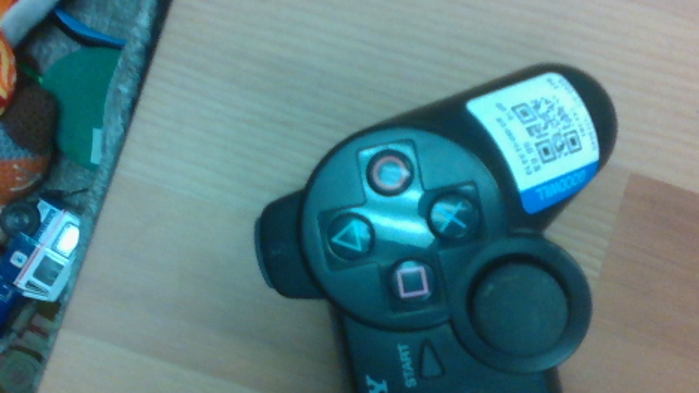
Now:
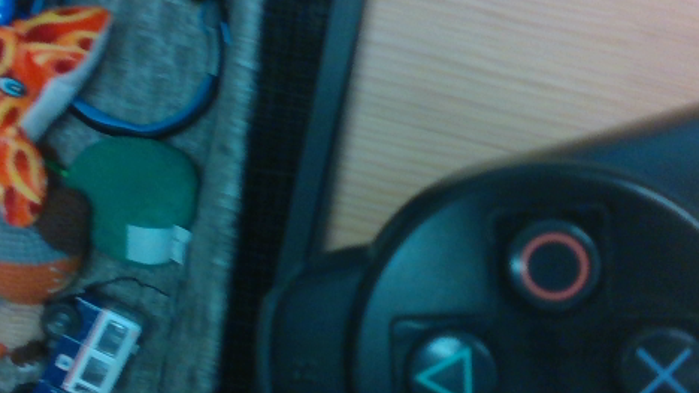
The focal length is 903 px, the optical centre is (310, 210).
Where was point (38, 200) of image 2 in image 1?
[4, 95]
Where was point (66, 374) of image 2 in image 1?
[19, 271]
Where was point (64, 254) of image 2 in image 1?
[28, 153]
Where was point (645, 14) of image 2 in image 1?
out of view
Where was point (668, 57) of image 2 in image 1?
out of view
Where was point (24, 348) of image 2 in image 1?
out of view
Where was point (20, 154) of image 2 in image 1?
out of view
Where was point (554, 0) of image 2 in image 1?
out of view
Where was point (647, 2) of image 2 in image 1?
out of view
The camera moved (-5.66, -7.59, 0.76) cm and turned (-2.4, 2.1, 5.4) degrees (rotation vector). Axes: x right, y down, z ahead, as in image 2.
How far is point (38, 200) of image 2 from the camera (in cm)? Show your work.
Match in image 1: (4, 95)
Lens distortion: small
Corrected for the turn = (4, 95) rotated by (2.4, -2.1, -5.4) degrees = (-47, 86)
Parallax in y = 86 - 200 = -114 px
Pixels from centre = 86 - 210 = -124 px
Depth = (focal length × move down - pixels from centre × move ahead) / parallax = (903 × (-7.59) - (-124) × 0.76) / (-114) = (-6853.77 - (-94.24)) / (-114) = -6759.53 / (-114) = 59.3 cm
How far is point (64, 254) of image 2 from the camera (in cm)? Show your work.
Match in image 1: (28, 153)
Lens distortion: small
Corrected for the turn = (28, 153) rotated by (2.4, -2.1, -5.4) degrees = (-16, 143)
Parallax in y = 143 - 254 = -111 px
Pixels from centre = 143 - 210 = -67 px
Depth = (focal length × move down - pixels from centre × move ahead) / parallax = (903 × (-7.59) - (-67) × 0.76) / (-111) = (-6853.77 - (-50.92)) / (-111) = -6802.85 / (-111) = 61.3 cm
